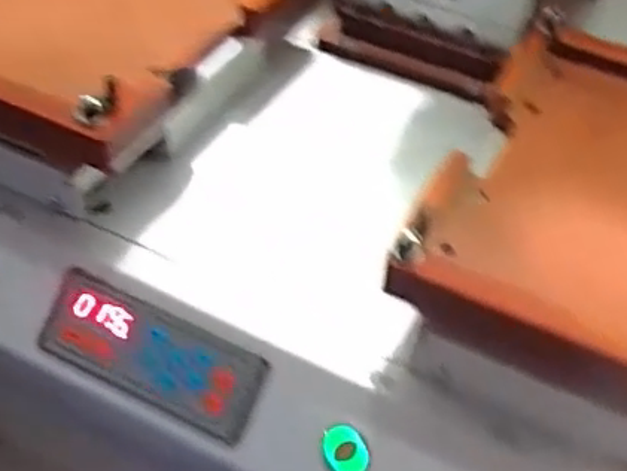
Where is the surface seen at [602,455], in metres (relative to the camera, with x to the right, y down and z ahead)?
(0.123, 0.094, 0.370)

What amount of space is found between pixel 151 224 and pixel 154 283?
0.04m

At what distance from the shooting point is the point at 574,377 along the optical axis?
1.153 ft

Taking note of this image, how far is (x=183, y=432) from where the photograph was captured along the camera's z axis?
411mm

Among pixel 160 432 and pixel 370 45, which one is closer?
pixel 160 432

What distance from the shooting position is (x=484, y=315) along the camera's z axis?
1.164 ft

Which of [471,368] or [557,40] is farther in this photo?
[557,40]

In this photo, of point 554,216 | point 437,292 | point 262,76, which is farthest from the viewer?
point 262,76

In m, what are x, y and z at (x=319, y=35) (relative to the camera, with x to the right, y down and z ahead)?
(0.004, -0.137, 0.594)

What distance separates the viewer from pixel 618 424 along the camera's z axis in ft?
1.22

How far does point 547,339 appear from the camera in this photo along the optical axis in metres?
0.35

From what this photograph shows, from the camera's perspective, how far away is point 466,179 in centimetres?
41.3

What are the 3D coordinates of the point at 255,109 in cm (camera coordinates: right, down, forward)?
(-3.6, -7.9, 54.4)

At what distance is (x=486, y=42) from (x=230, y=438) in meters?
0.29

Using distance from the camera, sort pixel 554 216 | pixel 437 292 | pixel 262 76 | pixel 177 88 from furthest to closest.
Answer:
pixel 262 76 → pixel 177 88 → pixel 554 216 → pixel 437 292

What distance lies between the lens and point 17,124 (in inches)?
17.12

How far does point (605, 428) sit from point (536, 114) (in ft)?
0.57

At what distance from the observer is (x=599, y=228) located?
1.306ft

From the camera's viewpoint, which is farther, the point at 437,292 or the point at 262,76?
the point at 262,76

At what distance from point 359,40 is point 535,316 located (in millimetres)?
287

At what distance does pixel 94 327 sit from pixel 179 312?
0.04 m

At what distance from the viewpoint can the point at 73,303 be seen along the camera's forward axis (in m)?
0.43

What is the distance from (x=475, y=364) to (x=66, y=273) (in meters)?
0.20
